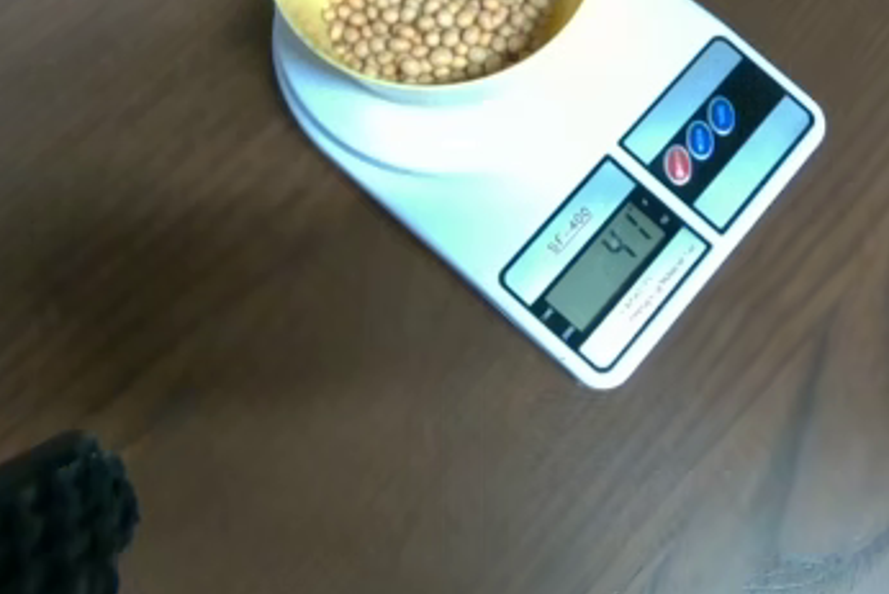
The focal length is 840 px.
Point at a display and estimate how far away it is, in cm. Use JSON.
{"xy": [612, 258], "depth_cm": 32.5}
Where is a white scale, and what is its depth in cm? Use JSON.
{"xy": [584, 189], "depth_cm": 32.9}
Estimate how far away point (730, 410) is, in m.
0.324
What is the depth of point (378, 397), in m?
0.323
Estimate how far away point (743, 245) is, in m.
0.345
